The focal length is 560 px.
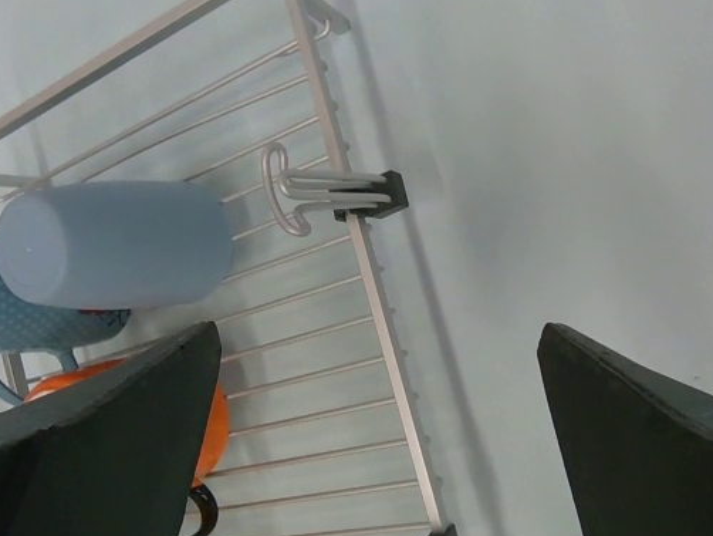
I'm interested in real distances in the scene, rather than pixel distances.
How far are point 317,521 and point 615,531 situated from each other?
0.315m

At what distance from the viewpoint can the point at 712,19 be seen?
0.886ft

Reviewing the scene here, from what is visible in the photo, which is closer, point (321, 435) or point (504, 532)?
point (504, 532)

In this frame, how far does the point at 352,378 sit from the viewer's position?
1.192ft

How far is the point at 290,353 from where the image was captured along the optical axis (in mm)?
383

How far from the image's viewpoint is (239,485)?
0.407 meters

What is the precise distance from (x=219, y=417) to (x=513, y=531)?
0.191 metres

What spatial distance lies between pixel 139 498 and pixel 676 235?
0.279 m

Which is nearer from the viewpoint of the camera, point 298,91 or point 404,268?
point 404,268

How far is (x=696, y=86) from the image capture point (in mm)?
274

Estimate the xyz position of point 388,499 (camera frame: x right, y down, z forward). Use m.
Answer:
(0.021, 0.150, 0.356)

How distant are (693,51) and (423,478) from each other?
0.840 feet

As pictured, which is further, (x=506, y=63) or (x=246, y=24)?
(x=246, y=24)

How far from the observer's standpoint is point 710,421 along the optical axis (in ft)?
0.263

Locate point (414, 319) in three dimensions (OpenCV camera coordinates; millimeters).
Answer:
(36, 32, 344)

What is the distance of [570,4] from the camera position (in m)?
0.299

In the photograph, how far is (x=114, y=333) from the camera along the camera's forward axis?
15.16 inches

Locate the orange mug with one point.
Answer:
[209,432]
